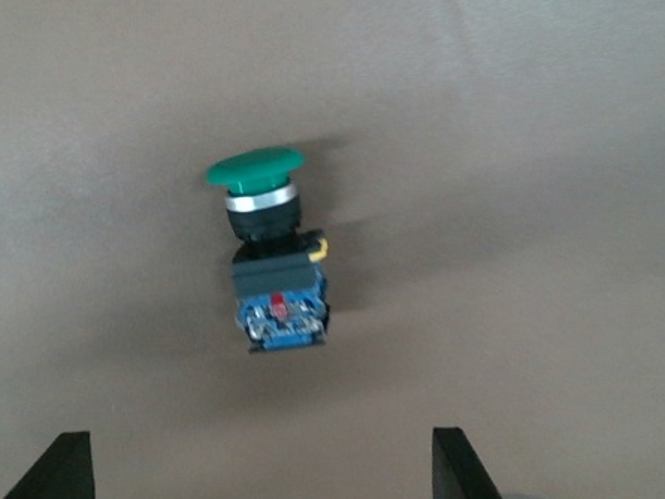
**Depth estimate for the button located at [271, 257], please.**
8.8 inches.

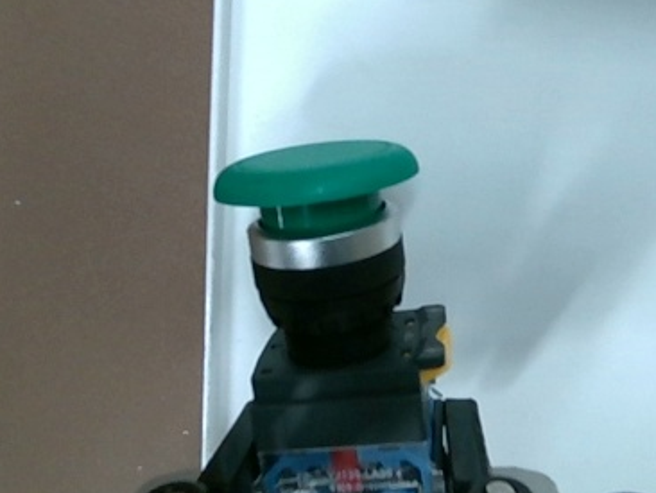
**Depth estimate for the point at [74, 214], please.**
10.3 inches.

